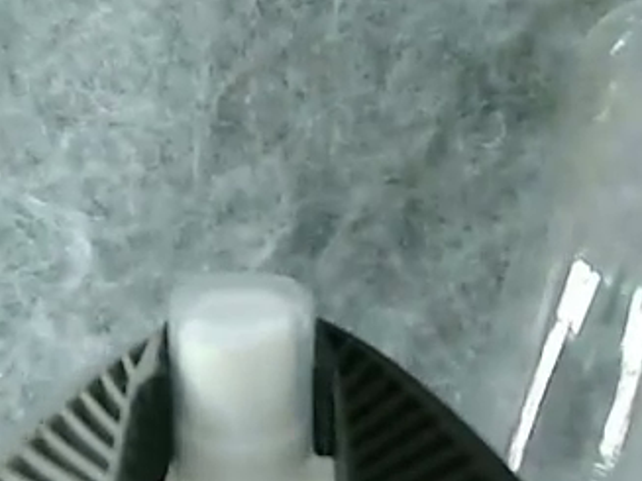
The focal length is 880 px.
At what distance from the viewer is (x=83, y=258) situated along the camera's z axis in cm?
18.5

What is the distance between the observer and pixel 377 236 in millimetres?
181

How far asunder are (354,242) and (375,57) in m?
0.038

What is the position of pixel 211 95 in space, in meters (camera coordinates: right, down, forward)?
(-0.023, -0.030, 0.182)

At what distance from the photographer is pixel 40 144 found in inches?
7.25

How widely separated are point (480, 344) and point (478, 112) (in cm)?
4.7

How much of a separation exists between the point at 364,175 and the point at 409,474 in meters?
0.090

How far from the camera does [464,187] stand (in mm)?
180

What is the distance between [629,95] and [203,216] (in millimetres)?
89

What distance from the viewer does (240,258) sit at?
18.3 cm

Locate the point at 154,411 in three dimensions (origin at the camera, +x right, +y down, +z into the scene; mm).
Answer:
(-22, 23, 116)

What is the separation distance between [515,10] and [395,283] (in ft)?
0.195

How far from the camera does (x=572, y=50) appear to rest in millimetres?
179

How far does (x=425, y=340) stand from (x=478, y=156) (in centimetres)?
3.9

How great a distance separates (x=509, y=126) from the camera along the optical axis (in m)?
0.180

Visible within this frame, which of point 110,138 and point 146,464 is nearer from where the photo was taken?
point 146,464

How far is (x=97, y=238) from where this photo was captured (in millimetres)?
184

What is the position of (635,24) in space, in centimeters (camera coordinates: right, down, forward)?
(6.2, -4.3, 17.9)

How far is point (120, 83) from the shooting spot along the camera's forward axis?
18.3 cm

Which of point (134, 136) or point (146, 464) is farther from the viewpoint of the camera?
point (134, 136)
